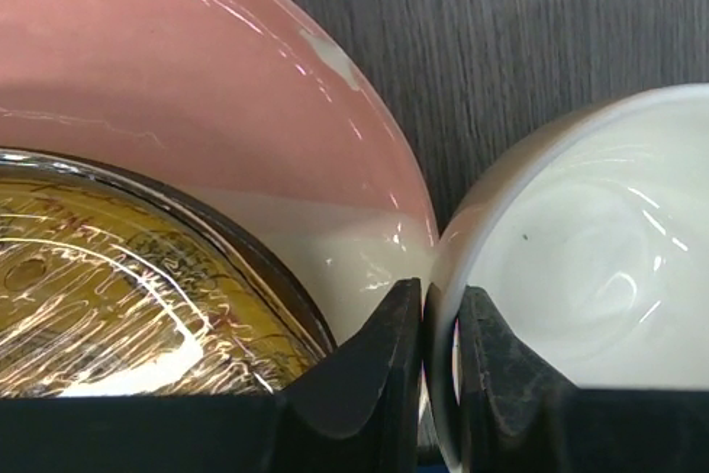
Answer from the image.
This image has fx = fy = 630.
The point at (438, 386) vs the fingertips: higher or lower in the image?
lower

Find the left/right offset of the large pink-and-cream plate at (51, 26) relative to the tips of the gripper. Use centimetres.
8.1 left

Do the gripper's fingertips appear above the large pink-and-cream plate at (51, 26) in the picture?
no

